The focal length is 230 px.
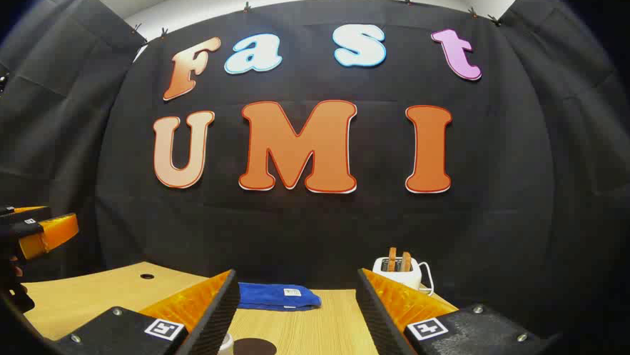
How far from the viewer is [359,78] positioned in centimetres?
67.2

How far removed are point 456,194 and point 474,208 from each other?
0.090 metres

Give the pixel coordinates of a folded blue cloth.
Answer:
(277, 296)

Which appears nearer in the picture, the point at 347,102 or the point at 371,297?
the point at 371,297

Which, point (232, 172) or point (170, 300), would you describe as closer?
point (170, 300)

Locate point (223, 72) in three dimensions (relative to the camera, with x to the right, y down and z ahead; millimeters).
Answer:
(-339, -453, 735)

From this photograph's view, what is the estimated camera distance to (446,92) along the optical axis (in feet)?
2.083

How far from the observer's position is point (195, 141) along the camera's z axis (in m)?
0.685

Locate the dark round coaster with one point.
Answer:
(255, 348)

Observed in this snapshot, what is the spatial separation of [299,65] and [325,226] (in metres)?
0.606

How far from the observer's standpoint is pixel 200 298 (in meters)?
0.095

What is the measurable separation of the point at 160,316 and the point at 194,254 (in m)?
0.708

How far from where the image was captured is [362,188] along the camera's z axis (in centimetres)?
62.3

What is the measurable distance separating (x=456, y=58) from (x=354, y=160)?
64.4cm

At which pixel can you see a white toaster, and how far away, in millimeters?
(404, 278), 410 millimeters

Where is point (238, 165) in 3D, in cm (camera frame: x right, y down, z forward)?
(-23.2, -4.2, 66.9)

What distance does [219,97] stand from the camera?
713 mm

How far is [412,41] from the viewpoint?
0.683 meters

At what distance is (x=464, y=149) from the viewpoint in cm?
60.4
